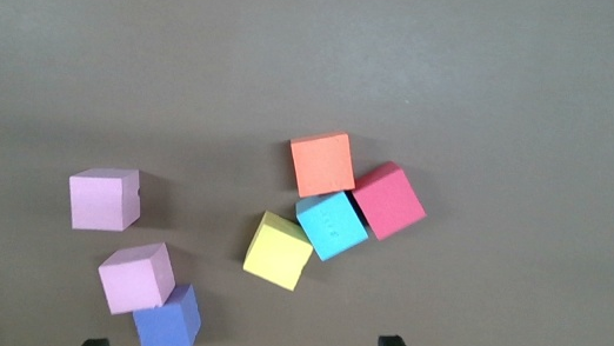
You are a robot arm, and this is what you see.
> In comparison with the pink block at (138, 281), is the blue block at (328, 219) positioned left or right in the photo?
right
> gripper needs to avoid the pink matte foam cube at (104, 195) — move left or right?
right
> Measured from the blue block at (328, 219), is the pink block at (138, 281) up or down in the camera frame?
down
